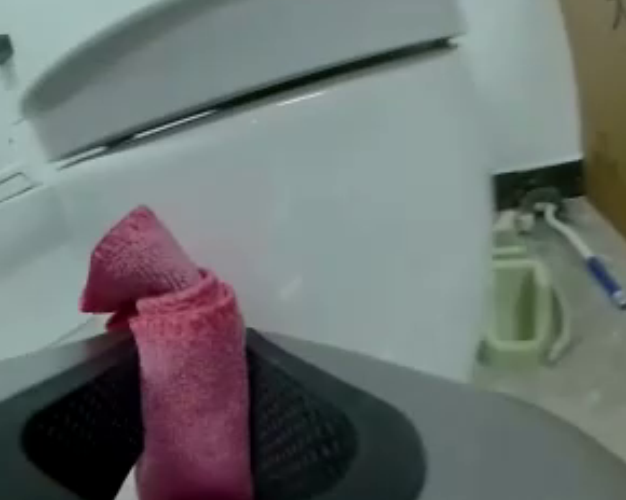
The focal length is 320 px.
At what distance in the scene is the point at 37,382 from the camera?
60mm

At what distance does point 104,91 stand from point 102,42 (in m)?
0.02

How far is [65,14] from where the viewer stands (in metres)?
0.74

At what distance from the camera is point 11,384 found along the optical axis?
2.18 inches

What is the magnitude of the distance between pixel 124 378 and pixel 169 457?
0.118ft

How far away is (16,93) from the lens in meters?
0.98

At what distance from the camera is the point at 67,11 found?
28.90 inches

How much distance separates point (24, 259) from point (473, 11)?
3.917 ft

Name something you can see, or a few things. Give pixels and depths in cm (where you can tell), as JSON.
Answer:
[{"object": "toilet brush holder", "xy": [519, 294]}, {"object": "cloth", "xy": [178, 376], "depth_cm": 8.8}]

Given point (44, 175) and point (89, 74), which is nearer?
point (89, 74)

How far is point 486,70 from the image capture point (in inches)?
26.62

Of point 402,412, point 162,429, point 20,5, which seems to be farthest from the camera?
point 20,5

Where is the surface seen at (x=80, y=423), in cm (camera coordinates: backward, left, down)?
(-6.5, 5.2, 4.6)

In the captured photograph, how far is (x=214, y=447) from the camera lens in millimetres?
96

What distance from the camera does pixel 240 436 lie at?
0.10 meters

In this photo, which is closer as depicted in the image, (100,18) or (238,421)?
(238,421)

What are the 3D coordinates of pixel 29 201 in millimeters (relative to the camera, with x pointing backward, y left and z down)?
(-552, 628, -84)

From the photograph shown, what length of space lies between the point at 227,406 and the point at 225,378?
0.033 ft
